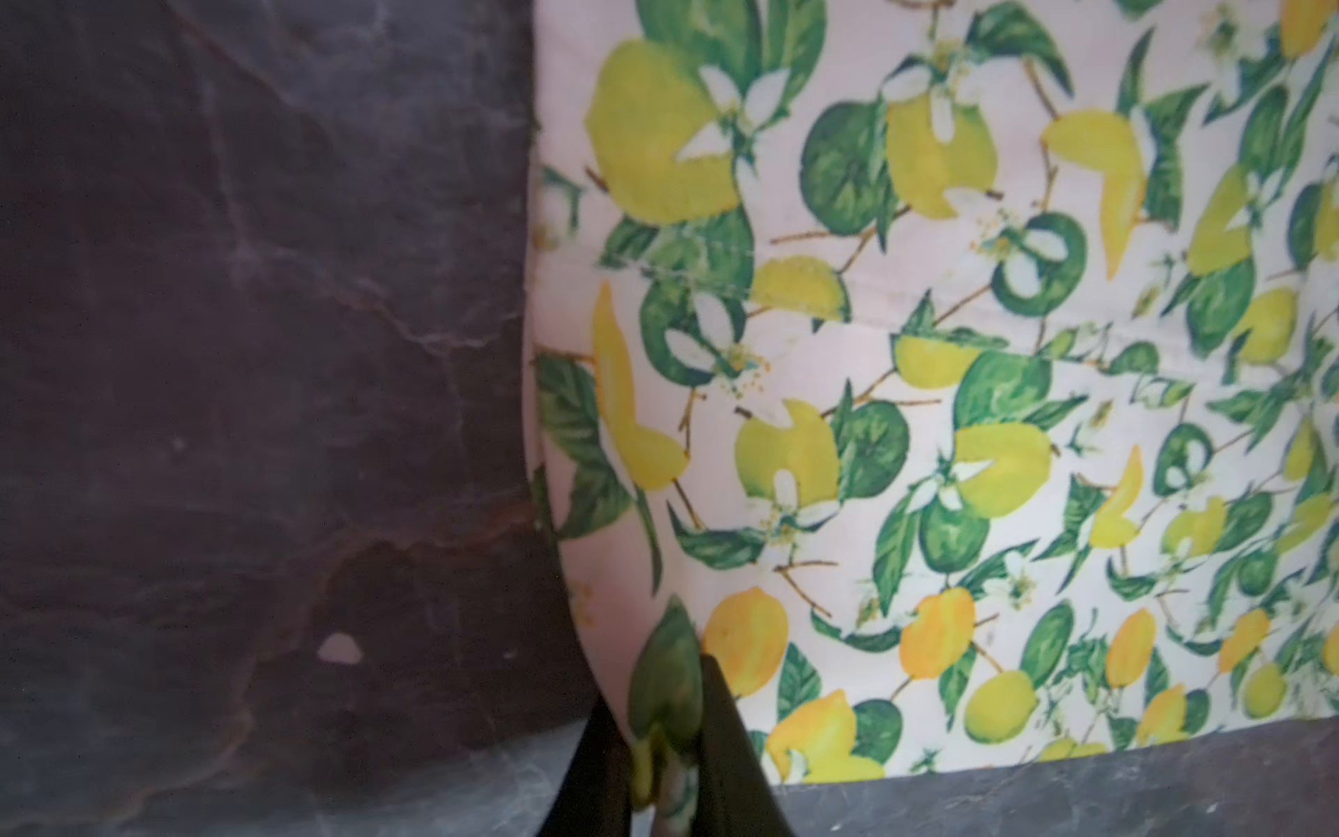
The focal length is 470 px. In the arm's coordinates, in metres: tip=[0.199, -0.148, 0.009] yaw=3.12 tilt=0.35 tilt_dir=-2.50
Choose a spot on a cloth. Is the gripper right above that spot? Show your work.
Cloth: at (932, 329)
Going straight down, the gripper lands at: (661, 687)
Offset right in the image ≈ 0.055 m
Offset up in the image ≈ 0.065 m
Image right, in the arm's axes = (cos(yaw), sin(yaw)) = (cos(3.12), sin(3.12)) = (-1.000, 0.022)
Image up, in the arm's axes = (-sin(yaw), cos(yaw)) = (-0.022, -1.000)
Move = offset right · image right + offset up · image up = 0.055 · (-1.000, 0.022) + 0.065 · (-0.022, -1.000) = (-0.056, -0.064) m
New position = tip + move = (0.199, -0.148) + (-0.056, -0.064) = (0.143, -0.212) m
Length of the move = √((-0.056)² + (-0.064)²) = 0.085 m
Lined up (within 0.02 m)? 0.085 ≥ 0.02, so no
